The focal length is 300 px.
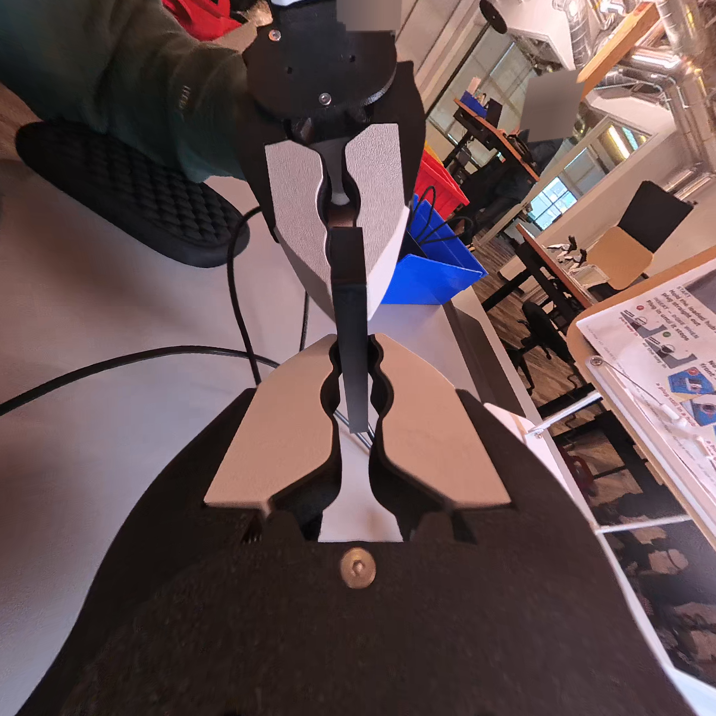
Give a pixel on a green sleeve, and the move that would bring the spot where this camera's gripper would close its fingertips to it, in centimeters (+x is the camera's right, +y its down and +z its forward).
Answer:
(127, 69), offset (-18.6, -22.5, 9.9)

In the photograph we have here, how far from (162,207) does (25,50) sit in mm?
121

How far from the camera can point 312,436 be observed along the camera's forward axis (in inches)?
3.09

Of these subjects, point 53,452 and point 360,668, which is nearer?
point 360,668

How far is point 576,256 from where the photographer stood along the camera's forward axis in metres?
2.228

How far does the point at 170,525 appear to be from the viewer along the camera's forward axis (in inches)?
2.33

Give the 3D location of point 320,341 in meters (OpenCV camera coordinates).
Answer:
(-0.015, -0.006, 0.119)

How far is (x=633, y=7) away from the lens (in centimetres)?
296.1

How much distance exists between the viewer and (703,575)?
4.215ft

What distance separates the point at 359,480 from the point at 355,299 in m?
0.211

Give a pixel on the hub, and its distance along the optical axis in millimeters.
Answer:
(348,309), 93 millimeters

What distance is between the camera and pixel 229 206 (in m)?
0.345

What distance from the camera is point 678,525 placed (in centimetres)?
127.9

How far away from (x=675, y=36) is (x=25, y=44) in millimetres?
5044

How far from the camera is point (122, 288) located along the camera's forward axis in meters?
0.234

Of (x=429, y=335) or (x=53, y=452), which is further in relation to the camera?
(x=429, y=335)

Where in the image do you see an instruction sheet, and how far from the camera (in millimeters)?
(665,348), 334 millimeters

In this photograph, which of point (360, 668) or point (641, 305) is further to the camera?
point (641, 305)

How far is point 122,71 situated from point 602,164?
6.939m

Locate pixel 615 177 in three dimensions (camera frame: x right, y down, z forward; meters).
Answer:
(3.442, -2.410, 4.015)
